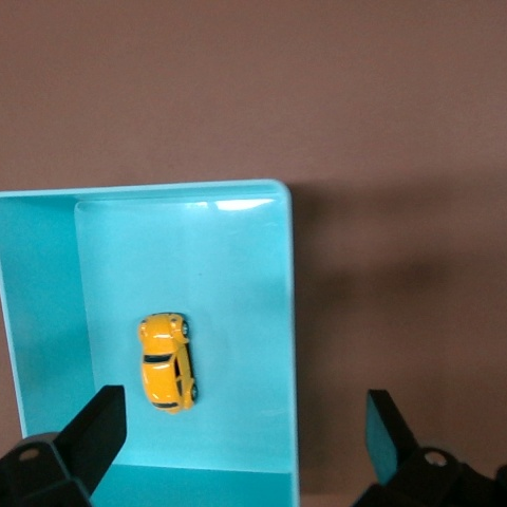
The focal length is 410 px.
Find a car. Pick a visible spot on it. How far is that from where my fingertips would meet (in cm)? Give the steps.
Where the fingertips would meet: at (247, 412), depth ≈ 16.4 cm
Car: at (169, 382), depth ≈ 40.0 cm
Forward = object depth - fingertip depth = 40.0 - 16.4 = 23.6 cm
Right of the fingertips ≈ -9.1 cm
Down from the fingertips ≈ 6.0 cm
Total distance = √(forward² + right² + down²) = √(23.6² + (-9.1)² + 6.0²) = 26.0 cm
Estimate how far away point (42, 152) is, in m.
0.42
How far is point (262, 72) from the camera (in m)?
0.38
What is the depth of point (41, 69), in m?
0.40
